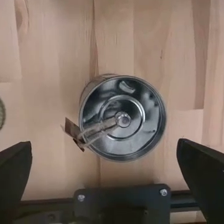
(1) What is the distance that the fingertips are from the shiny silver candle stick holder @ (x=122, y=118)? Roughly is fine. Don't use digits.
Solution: Six centimetres.
